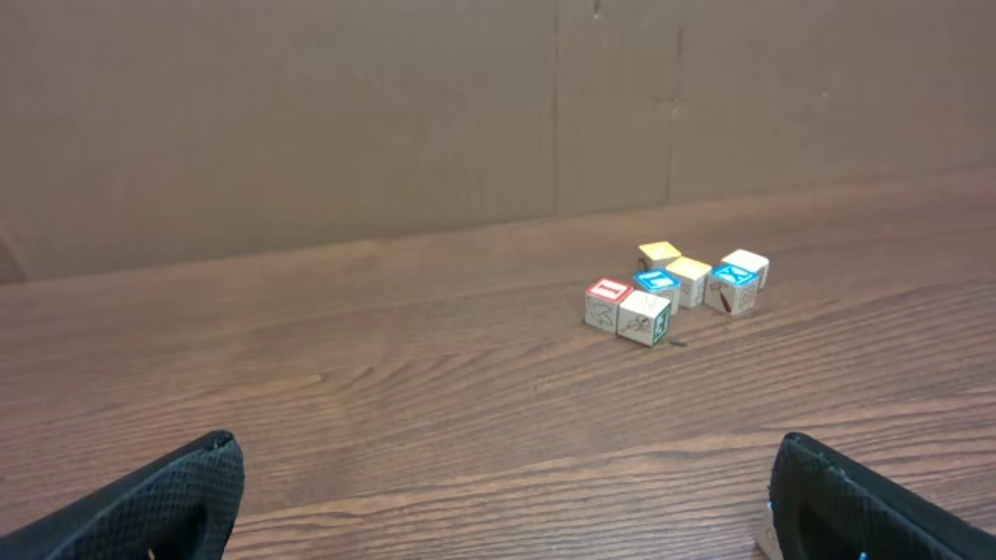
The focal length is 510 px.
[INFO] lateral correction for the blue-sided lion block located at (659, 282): Right.
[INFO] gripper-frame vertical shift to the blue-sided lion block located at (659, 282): Down: 11.4 centimetres.
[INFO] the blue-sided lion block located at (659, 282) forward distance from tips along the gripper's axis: 30.7 centimetres.
